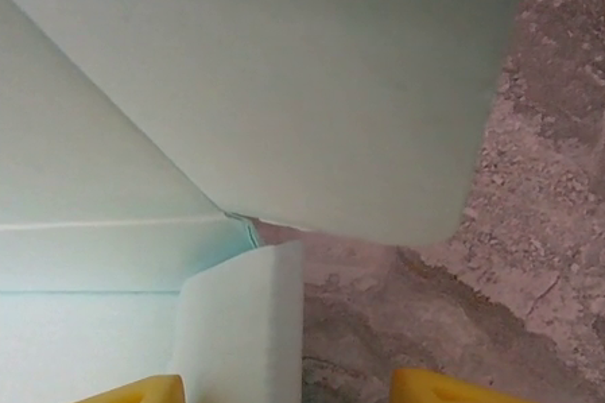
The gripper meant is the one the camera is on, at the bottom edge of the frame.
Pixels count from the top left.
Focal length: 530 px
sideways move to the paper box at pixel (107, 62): left 2.2 centimetres
